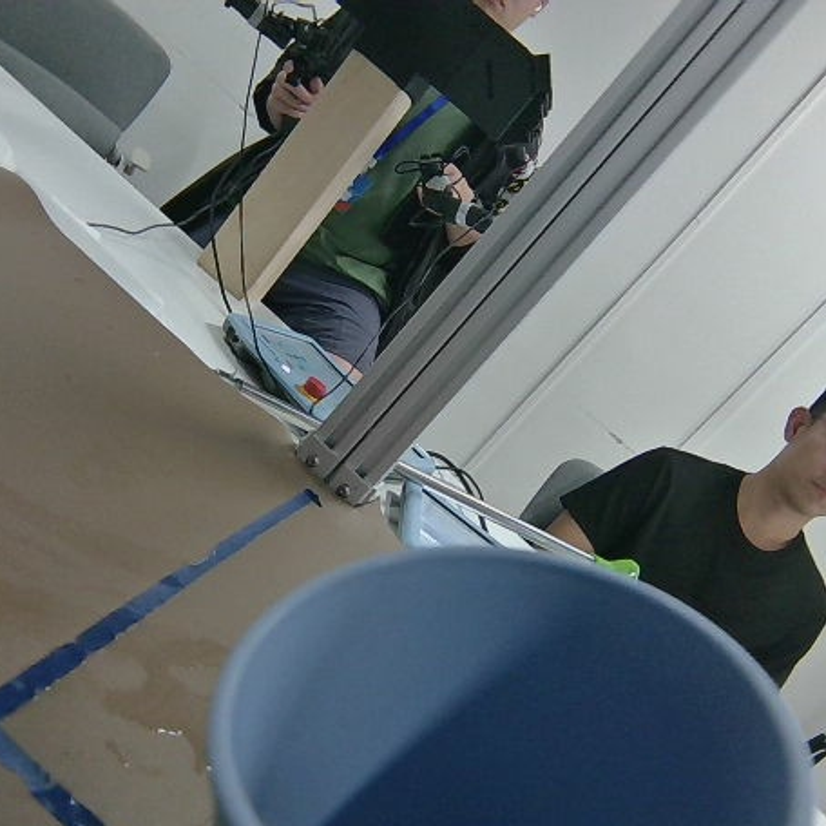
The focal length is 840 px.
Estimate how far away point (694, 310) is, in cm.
239.0
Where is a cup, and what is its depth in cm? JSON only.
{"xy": [500, 725], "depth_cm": 15.9}
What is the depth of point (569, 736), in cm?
15.4
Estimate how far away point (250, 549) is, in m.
0.483
